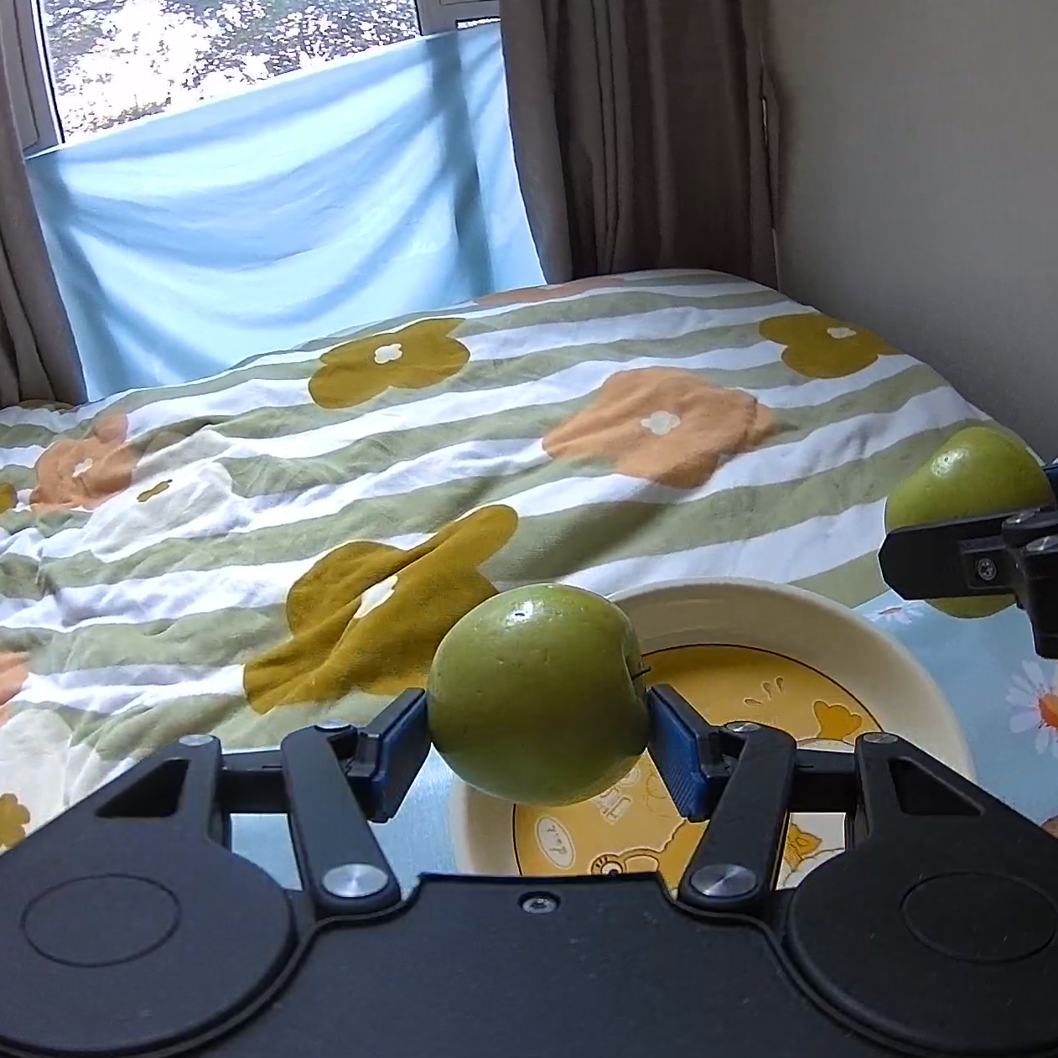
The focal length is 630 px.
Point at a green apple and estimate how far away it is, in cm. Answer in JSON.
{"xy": [539, 692], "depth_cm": 12.0}
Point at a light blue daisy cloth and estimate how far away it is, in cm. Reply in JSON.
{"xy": [1053, 700], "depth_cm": 23.1}
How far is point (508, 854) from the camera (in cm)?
21.0
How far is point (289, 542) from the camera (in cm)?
67.9
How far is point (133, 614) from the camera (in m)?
0.621
